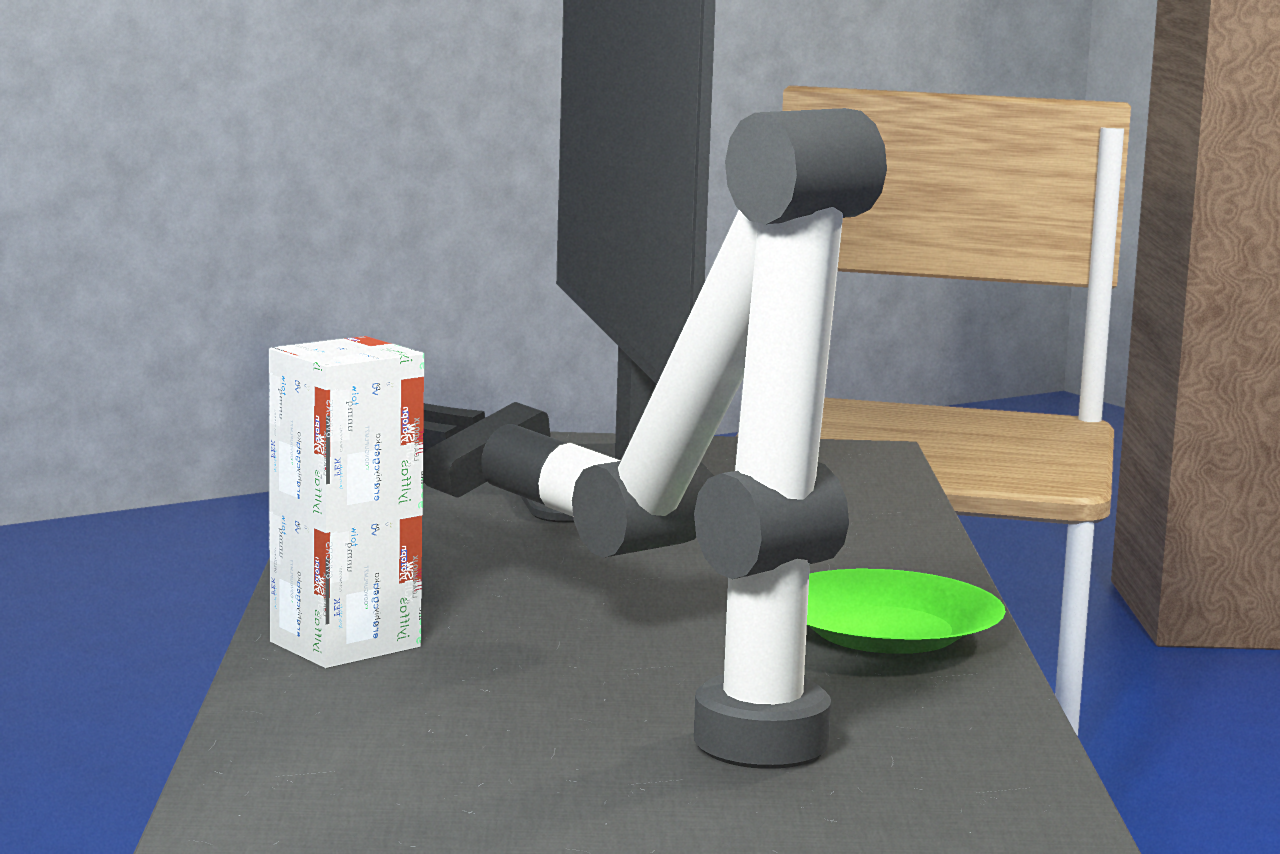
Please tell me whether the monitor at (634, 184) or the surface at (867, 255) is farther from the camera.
the surface at (867, 255)

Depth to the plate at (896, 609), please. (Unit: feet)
about 5.6 feet

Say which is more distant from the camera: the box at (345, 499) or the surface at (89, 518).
the surface at (89, 518)

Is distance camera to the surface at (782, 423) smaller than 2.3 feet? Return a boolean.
false

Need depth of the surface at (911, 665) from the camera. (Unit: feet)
about 5.3 feet

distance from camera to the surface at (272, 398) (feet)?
about 5.2 feet

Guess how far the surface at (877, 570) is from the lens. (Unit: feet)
about 5.7 feet

